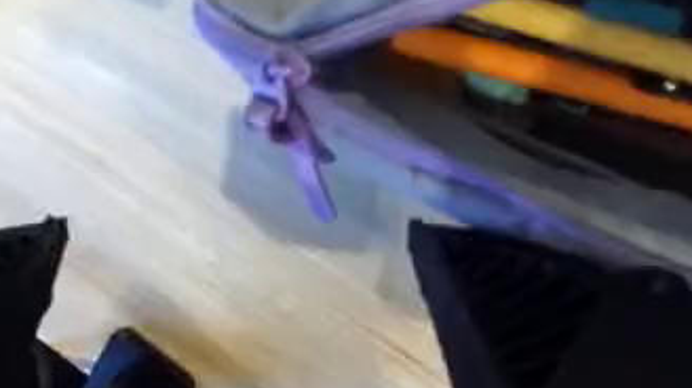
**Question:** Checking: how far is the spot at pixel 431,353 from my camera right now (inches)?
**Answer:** Close to 12.0 inches.

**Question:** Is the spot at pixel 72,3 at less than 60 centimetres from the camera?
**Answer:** yep

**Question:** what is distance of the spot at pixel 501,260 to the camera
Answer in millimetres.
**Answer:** It's roughly 161 millimetres from the lens.

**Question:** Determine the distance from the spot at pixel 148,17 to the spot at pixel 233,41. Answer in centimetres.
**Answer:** approx 11.0 centimetres

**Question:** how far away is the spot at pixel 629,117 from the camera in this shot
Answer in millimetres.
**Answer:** Maybe 219 millimetres.

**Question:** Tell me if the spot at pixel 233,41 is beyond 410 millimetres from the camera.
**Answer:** nope

